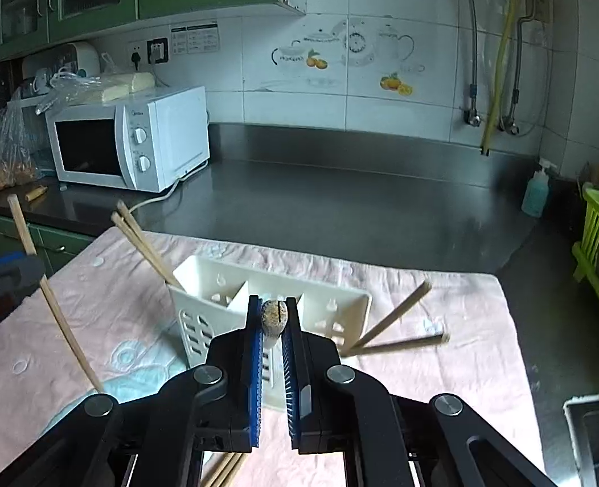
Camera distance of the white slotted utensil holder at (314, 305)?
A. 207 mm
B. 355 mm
B.
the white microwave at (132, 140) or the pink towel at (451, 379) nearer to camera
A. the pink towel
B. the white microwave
A.
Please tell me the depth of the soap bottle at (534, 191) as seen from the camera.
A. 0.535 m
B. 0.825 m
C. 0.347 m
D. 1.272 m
B.
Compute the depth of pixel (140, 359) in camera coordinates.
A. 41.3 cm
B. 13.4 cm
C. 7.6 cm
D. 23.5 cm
A.
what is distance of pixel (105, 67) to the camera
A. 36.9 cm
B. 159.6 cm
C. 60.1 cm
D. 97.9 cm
D.
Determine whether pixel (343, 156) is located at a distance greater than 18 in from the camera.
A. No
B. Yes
B.
